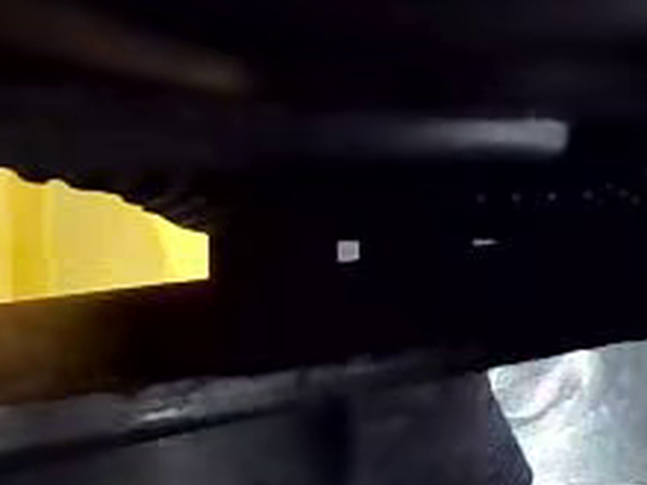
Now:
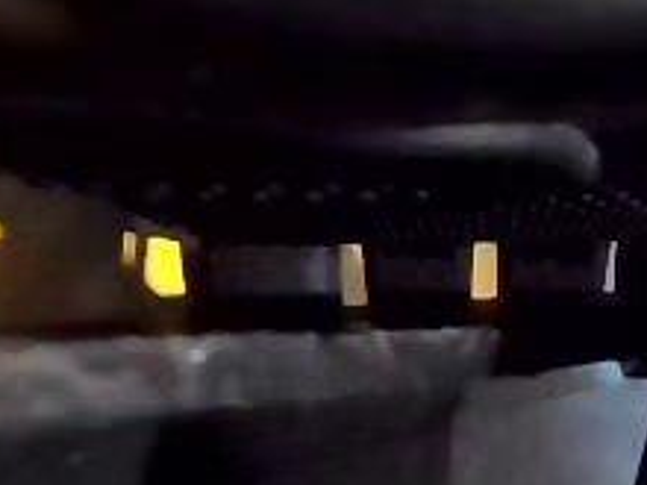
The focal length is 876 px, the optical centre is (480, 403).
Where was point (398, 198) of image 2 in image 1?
on the gripper
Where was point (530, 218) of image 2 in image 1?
on the gripper
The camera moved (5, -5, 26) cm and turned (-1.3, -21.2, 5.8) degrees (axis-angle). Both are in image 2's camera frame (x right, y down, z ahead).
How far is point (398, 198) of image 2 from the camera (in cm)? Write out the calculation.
Match in image 1: it moves with the camera, so can't triangulate
Depth by eye: about 7.3 cm
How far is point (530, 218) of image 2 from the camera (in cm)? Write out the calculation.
Match in image 1: it moves with the camera, so can't triangulate
Depth by eye: about 7.9 cm
